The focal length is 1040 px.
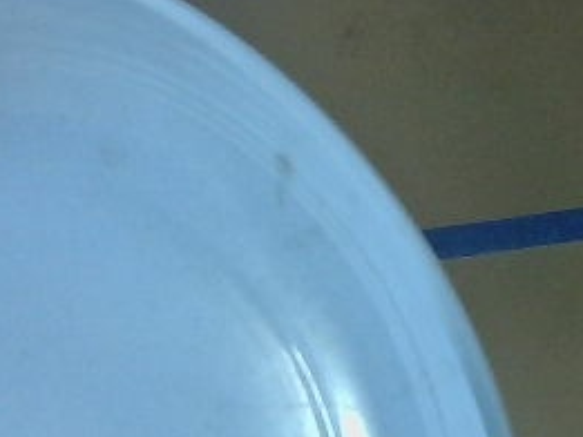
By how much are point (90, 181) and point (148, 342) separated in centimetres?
3.3

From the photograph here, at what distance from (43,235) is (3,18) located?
0.135 ft

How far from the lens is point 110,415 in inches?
8.24

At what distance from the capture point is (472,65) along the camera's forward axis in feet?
0.977

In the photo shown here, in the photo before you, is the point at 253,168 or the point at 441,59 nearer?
the point at 253,168

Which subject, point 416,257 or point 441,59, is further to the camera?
point 441,59

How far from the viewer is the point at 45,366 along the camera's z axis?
21.1 centimetres

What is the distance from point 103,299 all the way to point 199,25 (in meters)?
0.056

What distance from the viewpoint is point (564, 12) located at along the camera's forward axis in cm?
28.9

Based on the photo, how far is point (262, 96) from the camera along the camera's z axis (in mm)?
194

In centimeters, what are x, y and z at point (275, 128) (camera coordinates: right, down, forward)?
(-0.3, -1.7, 19.4)

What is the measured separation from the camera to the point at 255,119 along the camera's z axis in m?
0.195

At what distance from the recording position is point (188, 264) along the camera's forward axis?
20.4 centimetres

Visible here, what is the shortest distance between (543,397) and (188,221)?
0.154 meters

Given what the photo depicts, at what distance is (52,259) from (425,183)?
132 millimetres

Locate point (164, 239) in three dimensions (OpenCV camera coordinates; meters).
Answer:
(-0.024, 0.004, 0.204)

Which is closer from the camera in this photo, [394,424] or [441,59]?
[394,424]

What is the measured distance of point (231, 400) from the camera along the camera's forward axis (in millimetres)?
203

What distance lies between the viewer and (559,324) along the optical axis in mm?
305

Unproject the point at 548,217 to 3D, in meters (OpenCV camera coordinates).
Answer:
(0.076, 0.000, 0.300)

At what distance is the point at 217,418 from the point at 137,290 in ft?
0.095
